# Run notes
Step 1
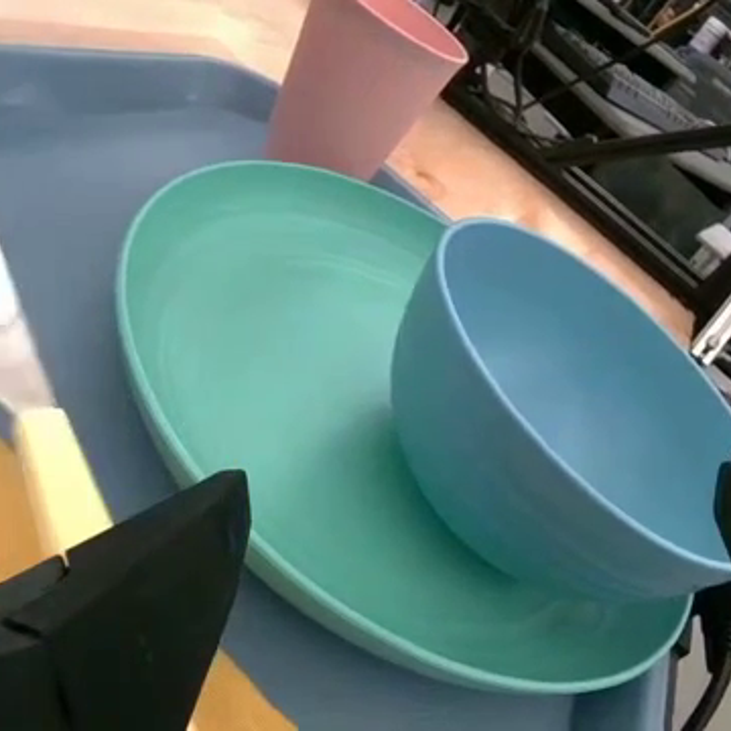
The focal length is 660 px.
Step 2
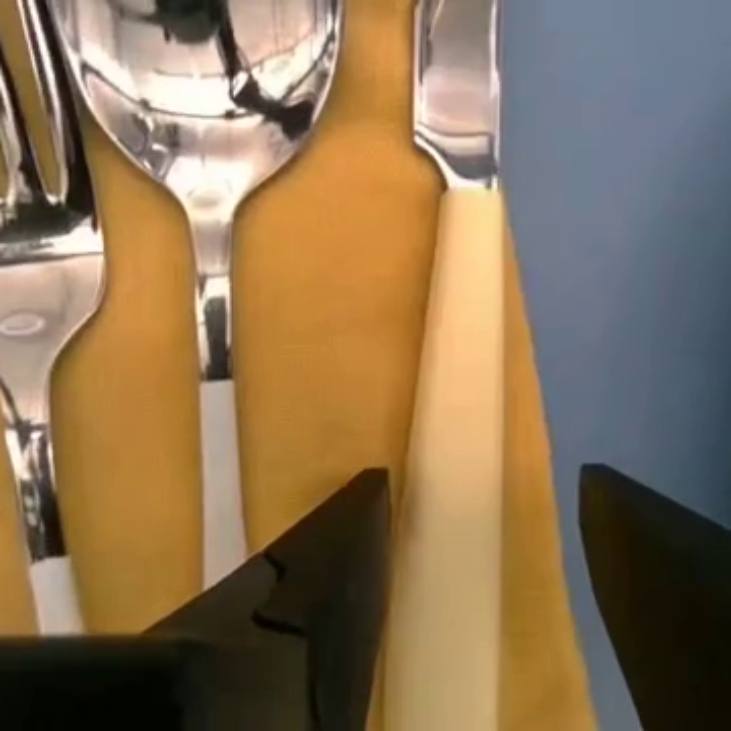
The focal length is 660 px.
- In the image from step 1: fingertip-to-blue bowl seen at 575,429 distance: 19.3 cm
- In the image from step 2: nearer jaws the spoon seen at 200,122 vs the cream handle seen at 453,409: the cream handle
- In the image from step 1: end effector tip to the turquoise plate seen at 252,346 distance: 16.9 cm
